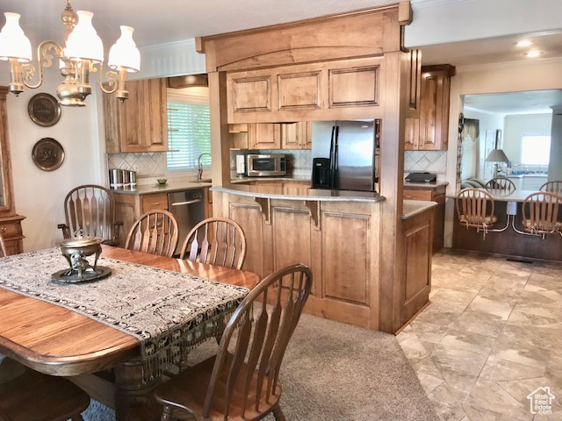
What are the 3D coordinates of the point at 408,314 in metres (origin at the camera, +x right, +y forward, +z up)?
(1.00, 3.60, -0.82)

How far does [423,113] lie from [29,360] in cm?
544

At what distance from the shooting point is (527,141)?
474 inches

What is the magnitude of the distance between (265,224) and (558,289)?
2877 mm

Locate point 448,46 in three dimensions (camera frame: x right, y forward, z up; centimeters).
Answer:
(167, 460, 164)

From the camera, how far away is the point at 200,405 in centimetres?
166

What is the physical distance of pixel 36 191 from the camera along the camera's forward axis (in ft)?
15.3

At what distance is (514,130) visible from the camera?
12172mm

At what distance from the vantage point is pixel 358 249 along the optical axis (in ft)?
11.2

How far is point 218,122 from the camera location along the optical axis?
13.2ft

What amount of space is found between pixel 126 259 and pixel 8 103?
262 cm

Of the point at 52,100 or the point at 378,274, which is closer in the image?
the point at 378,274

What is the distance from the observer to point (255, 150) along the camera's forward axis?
7.12 metres

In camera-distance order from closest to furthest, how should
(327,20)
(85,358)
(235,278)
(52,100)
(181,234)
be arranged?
(85,358), (235,278), (327,20), (52,100), (181,234)

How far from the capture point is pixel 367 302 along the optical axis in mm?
3436

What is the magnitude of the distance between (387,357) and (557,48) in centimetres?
377

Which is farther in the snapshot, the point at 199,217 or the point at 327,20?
the point at 199,217

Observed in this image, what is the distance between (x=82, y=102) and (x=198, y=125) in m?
4.30

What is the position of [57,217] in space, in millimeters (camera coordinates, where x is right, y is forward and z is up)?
(-2373, 4883, -79)

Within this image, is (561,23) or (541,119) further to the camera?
(541,119)

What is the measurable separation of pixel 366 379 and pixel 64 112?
4.06m

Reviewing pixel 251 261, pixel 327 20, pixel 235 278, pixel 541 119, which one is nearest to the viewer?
pixel 235 278

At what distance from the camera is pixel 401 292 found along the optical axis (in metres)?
3.42
